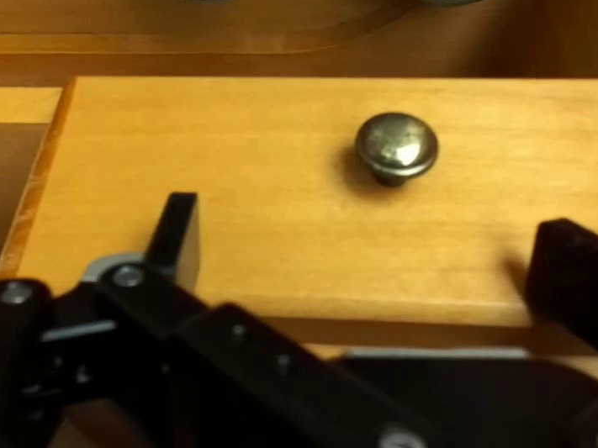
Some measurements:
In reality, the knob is 20 millimeters wide.
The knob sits 164 millimeters from the camera.
